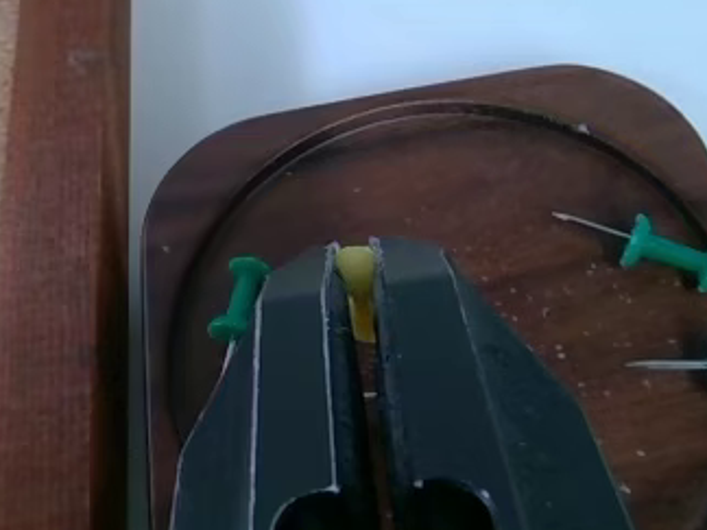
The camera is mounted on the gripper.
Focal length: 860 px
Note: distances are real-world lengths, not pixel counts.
**Question:** what is distance between pixel (29,162) and pixel (411,125)
**Answer:** 6.7 cm

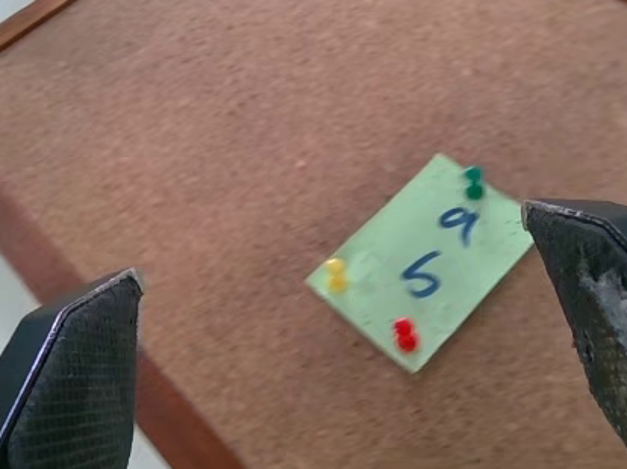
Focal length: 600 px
**Question:** what is distance between pixel (173,194) and pixel (436,142)
**Answer:** 11.4 cm

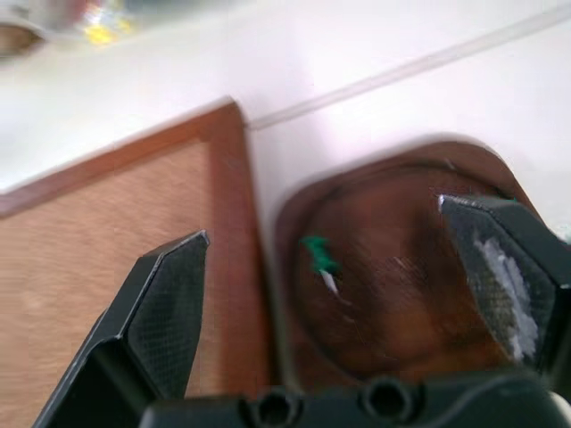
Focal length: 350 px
**Question:** what is distance between pixel (351,361) and pixel (159,152)
**Answer:** 15.5 cm

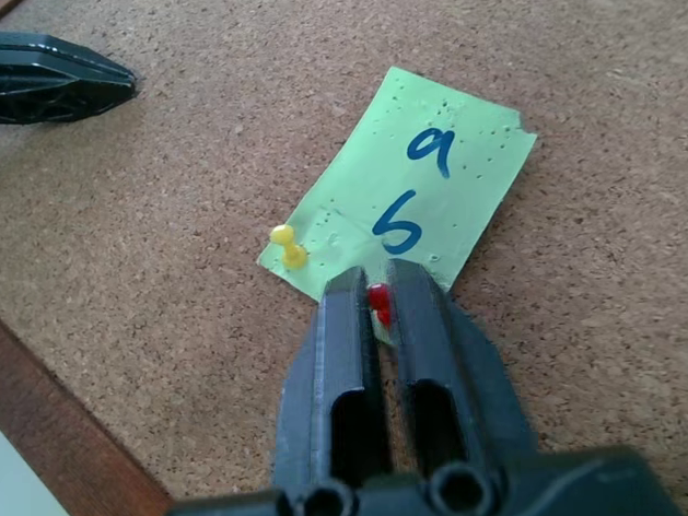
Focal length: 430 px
**Question:** what is distance between pixel (142,174) and pixel (428,157)
**Answer:** 10.3 cm

